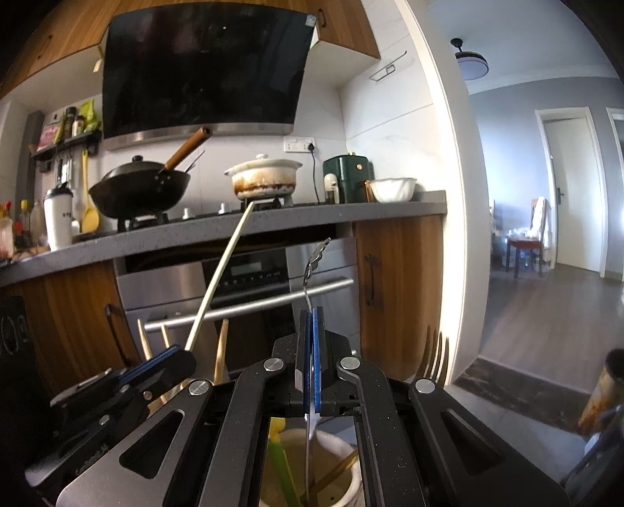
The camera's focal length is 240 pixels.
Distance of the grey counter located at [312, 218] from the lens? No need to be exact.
about 54 centimeters
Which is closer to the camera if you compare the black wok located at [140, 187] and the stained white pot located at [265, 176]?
the black wok
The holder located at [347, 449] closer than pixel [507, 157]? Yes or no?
yes
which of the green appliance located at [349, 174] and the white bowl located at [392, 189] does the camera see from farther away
the green appliance
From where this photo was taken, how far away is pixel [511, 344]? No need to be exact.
about 98 centimeters
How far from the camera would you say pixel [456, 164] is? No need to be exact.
about 70 centimeters
